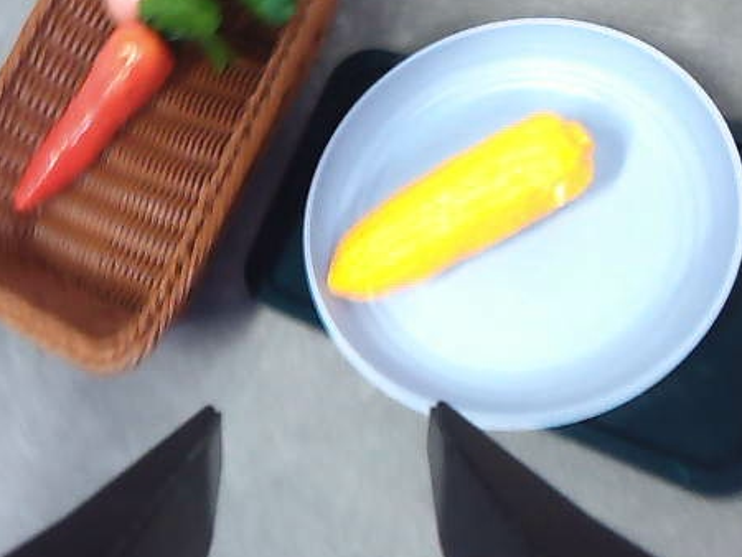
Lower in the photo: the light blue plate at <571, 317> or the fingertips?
The fingertips

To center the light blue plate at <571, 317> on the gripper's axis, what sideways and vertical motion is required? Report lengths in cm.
11.3 centimetres to the right and 7.9 centimetres down

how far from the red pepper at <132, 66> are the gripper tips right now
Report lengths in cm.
Approx. 35.6 centimetres

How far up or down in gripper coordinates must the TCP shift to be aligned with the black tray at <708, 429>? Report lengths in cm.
10.9 centimetres down

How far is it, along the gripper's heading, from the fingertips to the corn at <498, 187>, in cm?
Approx. 21.0 centimetres

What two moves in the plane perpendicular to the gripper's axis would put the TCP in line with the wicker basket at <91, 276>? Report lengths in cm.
13.7 centimetres to the left and 10.1 centimetres down

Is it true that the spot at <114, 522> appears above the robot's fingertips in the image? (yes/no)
No

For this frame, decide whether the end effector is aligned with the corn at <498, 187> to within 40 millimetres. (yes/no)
No

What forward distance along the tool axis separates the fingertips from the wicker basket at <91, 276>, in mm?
Approx. 299 millimetres

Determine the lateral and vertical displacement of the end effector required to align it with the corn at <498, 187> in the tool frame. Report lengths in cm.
7.7 centimetres to the right and 2.0 centimetres down

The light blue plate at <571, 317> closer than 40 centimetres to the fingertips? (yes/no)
Yes

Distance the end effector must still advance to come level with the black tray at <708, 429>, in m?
Approx. 0.157 metres

